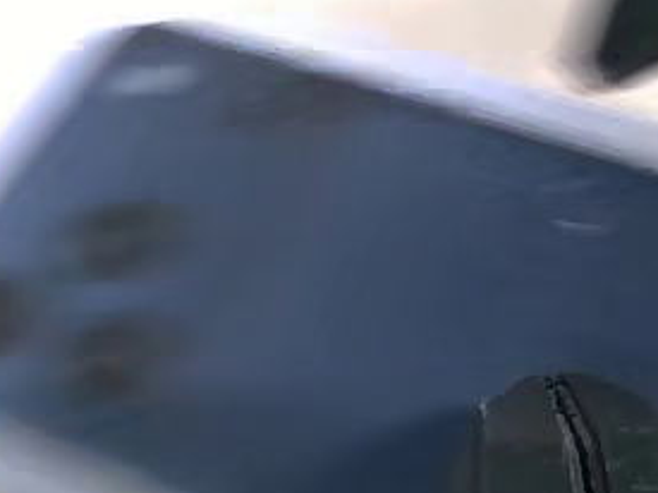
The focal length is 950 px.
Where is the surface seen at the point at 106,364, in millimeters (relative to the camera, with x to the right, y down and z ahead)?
(-27, 15, 119)

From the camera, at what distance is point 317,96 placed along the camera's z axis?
0.477 feet

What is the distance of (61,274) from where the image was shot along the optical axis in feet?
0.418

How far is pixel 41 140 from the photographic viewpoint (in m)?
0.142

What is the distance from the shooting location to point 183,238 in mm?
128

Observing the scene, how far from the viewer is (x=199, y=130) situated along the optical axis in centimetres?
13.9

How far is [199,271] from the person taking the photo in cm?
12.5

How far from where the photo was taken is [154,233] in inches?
5.05

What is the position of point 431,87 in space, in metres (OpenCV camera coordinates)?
(0.016, -0.025, 0.148)

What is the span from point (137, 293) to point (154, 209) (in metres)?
0.013

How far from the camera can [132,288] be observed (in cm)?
12.4

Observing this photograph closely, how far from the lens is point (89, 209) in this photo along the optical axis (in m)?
0.132

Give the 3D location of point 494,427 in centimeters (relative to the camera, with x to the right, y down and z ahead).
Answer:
(1.3, 1.5, 7.4)
